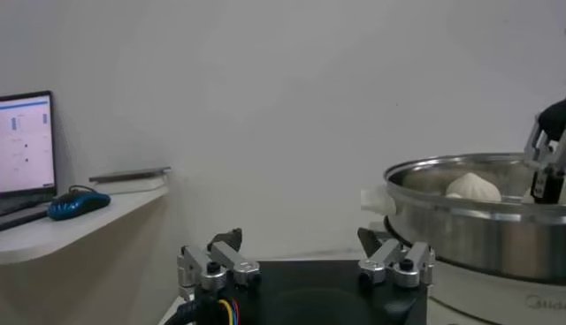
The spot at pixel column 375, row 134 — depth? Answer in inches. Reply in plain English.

Measured from the camera, the spot at pixel column 375, row 134 is 25.3 in away.

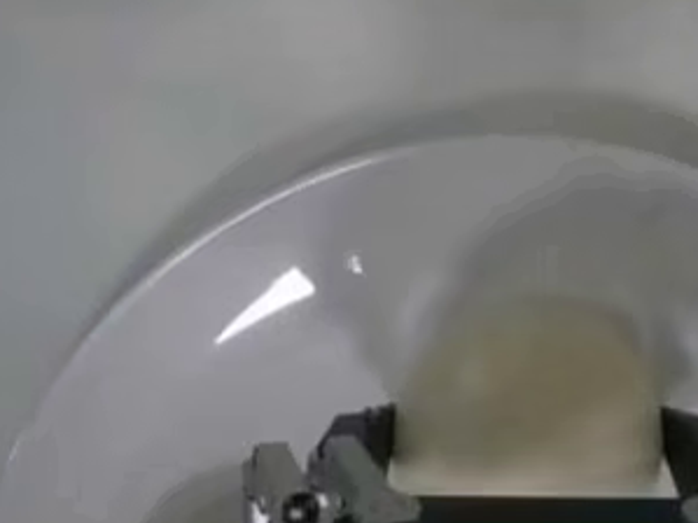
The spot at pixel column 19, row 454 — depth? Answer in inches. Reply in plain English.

Measured from the camera, the spot at pixel column 19, row 454 is 9.8 in away.

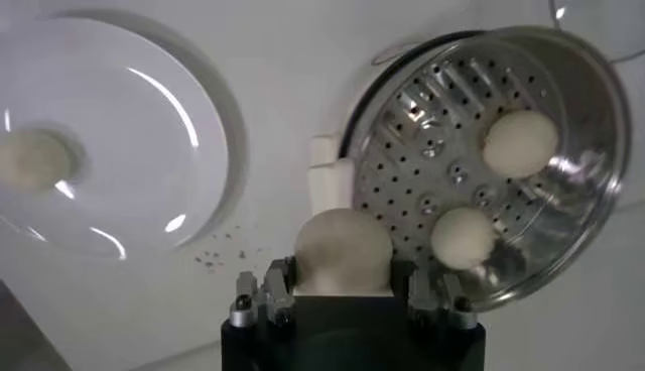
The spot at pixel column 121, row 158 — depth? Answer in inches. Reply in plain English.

Measured from the camera, the spot at pixel column 121, row 158 is 18.0 in away.

